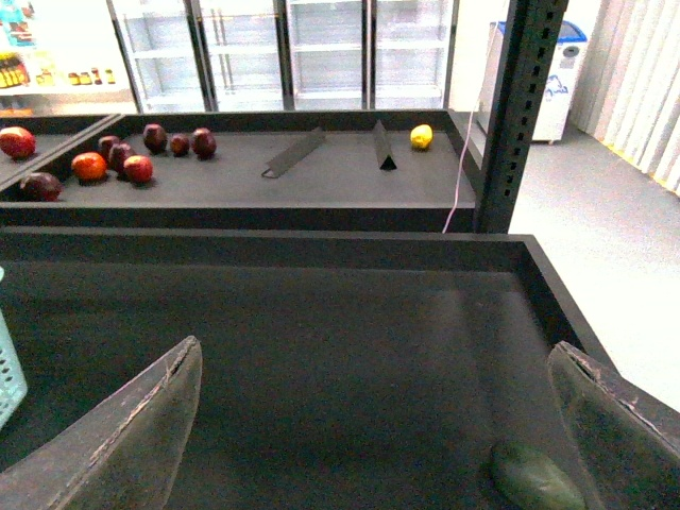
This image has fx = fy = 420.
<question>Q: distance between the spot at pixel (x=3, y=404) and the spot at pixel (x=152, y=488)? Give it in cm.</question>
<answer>They're about 60.6 cm apart.</answer>
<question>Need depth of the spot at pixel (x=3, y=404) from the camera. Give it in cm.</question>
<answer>52.5 cm.</answer>
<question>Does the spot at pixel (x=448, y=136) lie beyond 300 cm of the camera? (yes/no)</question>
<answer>No.</answer>
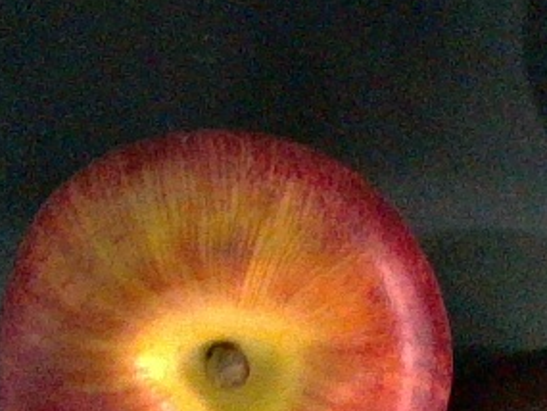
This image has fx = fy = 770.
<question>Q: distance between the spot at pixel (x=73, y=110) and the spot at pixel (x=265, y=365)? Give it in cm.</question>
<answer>They're about 8.7 cm apart.</answer>
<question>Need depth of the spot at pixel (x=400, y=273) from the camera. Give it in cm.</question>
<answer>10.9 cm.</answer>
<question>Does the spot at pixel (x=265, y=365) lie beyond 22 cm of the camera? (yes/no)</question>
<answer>No.</answer>
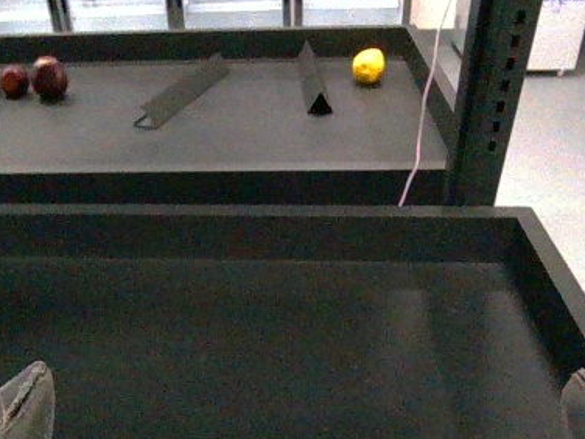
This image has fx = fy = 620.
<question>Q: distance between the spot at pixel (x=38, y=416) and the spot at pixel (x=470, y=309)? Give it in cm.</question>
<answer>They're about 69.0 cm apart.</answer>
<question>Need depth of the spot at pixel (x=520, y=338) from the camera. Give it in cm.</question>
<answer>68.4 cm.</answer>
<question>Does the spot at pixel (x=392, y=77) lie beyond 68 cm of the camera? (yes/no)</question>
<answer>Yes.</answer>
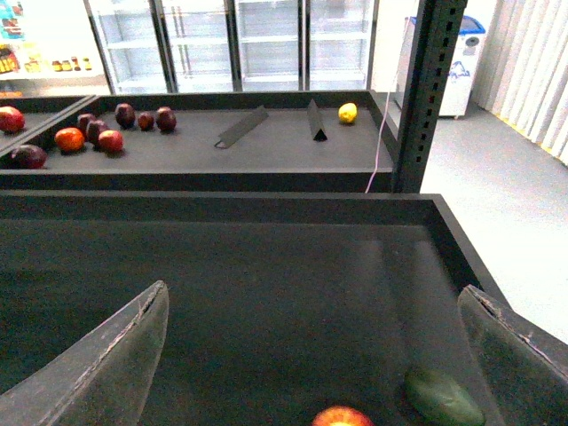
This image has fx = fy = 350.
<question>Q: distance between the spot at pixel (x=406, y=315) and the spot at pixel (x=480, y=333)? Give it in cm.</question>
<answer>They're about 53.4 cm apart.</answer>
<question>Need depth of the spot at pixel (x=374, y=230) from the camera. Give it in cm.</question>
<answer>78.6 cm.</answer>
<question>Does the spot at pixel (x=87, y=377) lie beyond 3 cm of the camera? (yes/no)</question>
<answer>Yes.</answer>
